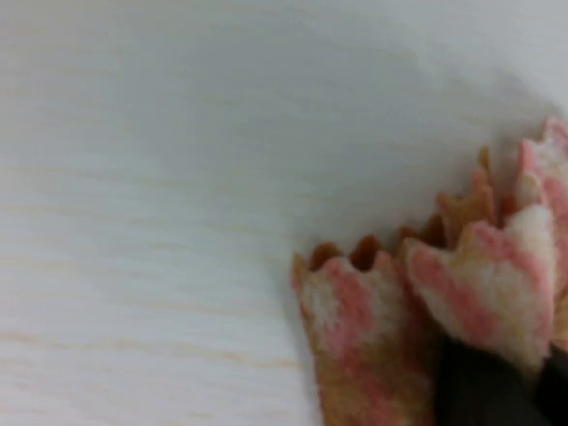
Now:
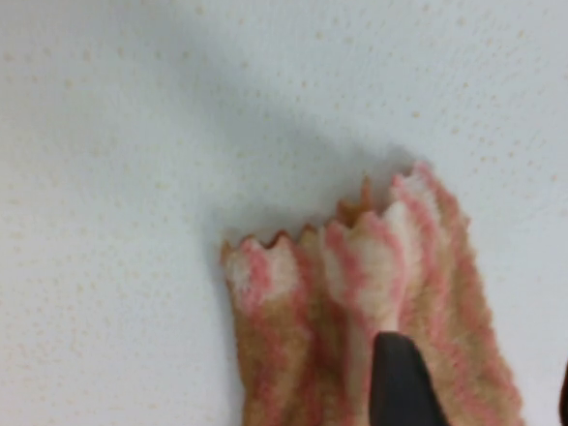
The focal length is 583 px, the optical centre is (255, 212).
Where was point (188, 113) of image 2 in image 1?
out of view
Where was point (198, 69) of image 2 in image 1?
out of view
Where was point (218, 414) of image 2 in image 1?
out of view
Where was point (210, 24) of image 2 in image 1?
out of view
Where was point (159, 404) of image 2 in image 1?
out of view
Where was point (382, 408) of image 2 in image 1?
on the gripper
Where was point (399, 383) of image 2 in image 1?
on the gripper
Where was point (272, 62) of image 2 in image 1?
out of view
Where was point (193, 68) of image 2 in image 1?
out of view
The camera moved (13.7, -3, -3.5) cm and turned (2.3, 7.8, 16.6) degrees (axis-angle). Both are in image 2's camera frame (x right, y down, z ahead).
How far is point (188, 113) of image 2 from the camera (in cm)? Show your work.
Same point in image 1: out of view, so can't triangulate
Estimated depth ≈ 22.8 cm
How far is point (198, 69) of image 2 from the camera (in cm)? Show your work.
Same point in image 1: out of view, so can't triangulate
Estimated depth ≈ 22.8 cm
